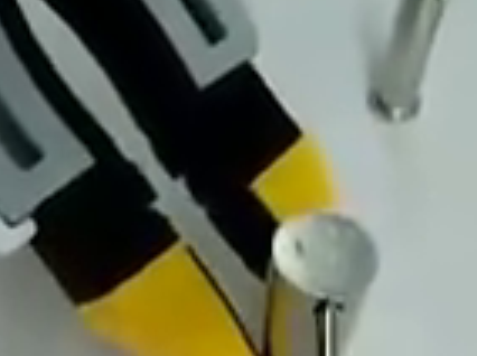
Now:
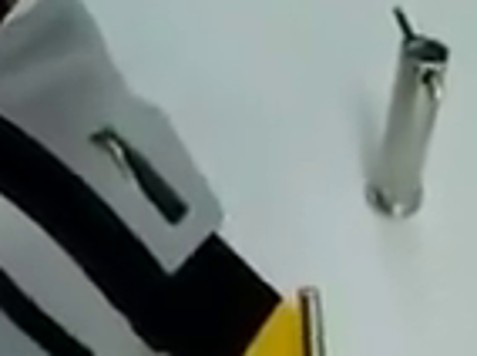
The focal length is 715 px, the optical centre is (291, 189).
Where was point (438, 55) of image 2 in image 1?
out of view
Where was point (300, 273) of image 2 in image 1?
hidden
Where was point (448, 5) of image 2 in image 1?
out of view
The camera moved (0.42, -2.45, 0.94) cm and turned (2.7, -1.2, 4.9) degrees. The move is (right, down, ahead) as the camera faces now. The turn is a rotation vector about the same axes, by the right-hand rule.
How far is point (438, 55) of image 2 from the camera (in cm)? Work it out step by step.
Same point in image 1: out of view, so can't triangulate
Depth by eye ~ 18.5 cm
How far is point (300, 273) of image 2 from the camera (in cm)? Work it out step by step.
Same point in image 1: hidden, so can't triangulate
Depth by eye ~ 21.5 cm
